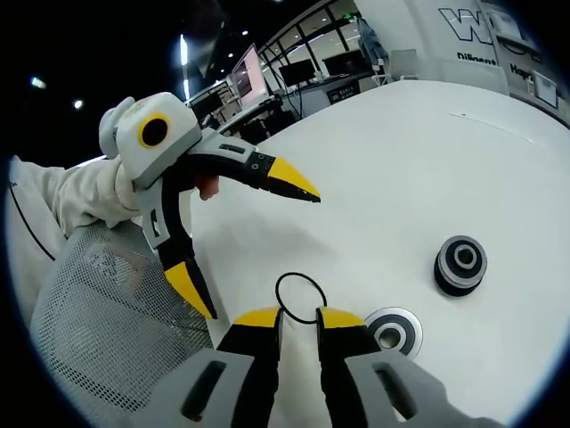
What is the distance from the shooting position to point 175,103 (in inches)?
4.13

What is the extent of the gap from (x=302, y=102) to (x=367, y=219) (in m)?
2.336

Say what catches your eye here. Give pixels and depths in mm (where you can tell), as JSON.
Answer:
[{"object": "dark-rimmed wheel", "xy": [460, 264]}, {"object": "loose black ring", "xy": [300, 297]}, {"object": "silver wheel", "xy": [392, 328], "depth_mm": 85}]

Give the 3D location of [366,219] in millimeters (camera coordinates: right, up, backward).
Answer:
(72, -1, -178)

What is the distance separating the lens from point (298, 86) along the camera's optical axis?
216.1 centimetres

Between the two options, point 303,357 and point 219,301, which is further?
point 219,301

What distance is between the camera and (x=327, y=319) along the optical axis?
0.089m

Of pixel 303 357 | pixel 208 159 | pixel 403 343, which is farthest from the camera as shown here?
pixel 208 159

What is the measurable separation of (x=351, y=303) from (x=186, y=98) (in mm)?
5800

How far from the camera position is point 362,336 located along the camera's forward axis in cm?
7.1

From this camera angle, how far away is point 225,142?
0.157m

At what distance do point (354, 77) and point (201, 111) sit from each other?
2747 mm

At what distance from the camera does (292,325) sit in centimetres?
13.2

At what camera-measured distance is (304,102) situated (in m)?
1.996

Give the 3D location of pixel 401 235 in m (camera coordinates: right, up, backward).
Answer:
(0.095, -0.015, -0.147)

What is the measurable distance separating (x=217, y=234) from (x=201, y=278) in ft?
0.511

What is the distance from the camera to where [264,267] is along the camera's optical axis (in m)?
0.189

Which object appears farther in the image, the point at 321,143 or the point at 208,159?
the point at 321,143
